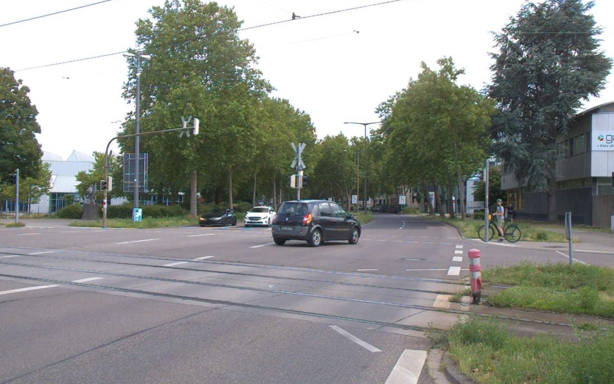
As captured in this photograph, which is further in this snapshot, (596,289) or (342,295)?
(596,289)

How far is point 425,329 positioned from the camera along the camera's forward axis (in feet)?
23.3

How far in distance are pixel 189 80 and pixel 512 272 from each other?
41725mm

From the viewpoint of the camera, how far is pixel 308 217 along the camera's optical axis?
804 inches

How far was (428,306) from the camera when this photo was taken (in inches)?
351

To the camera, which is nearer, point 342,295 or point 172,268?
point 342,295

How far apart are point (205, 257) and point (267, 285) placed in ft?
19.8

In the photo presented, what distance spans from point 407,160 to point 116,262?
62.9 metres

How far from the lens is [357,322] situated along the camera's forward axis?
766 centimetres

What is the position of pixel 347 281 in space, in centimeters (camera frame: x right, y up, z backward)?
(81, -171, -1181)

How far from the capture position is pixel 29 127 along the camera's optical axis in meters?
54.4

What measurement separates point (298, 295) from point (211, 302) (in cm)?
147

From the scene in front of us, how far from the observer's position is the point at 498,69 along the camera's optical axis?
47.8m

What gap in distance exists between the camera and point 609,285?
11.0 metres

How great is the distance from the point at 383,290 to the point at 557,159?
129 ft

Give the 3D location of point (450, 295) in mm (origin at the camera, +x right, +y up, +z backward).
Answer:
(2454, -1688, -10087)

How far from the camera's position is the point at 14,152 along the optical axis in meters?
50.5

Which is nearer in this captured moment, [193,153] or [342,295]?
[342,295]

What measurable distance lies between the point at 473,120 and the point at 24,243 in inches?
1272

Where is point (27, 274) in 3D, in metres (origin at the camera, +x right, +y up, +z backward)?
(-5.81, -1.63, -12.30)

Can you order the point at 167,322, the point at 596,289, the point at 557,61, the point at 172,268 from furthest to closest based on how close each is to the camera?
the point at 557,61, the point at 172,268, the point at 596,289, the point at 167,322

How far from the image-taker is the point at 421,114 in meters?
47.5

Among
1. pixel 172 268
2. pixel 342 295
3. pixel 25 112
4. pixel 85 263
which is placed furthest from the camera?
pixel 25 112
